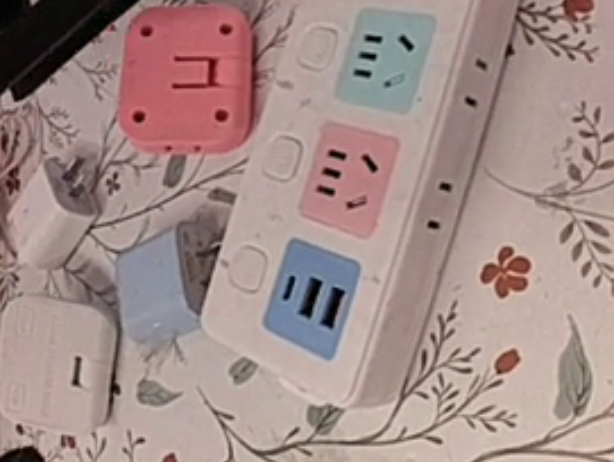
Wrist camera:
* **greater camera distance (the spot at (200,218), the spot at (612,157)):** The spot at (200,218)
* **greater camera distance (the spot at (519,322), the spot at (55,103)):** The spot at (55,103)
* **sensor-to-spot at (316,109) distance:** 0.269 m
